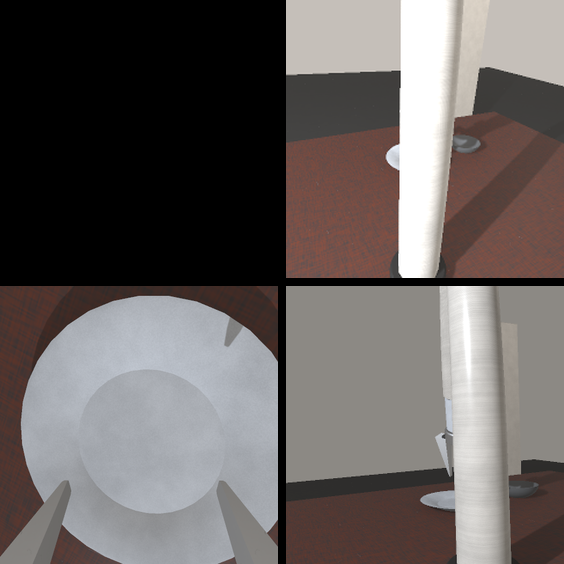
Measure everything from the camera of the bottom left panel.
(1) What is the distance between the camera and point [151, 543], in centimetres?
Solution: Approximately 16.1 centimetres.
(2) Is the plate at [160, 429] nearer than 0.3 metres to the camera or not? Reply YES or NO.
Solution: YES.
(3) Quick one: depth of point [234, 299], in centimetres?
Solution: Approximately 12.6 centimetres.
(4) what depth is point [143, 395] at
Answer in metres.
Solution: Approximately 0.147 metres.
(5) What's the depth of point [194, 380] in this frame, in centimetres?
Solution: Approximately 13.5 centimetres.
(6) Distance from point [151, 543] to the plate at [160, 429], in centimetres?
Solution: Approximately 8.4 centimetres.
